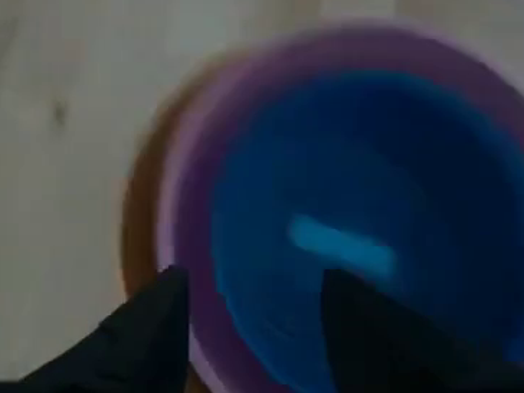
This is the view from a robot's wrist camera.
[INFO] side shift to align with the blue bowl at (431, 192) (mm; use signs: + is right): +85
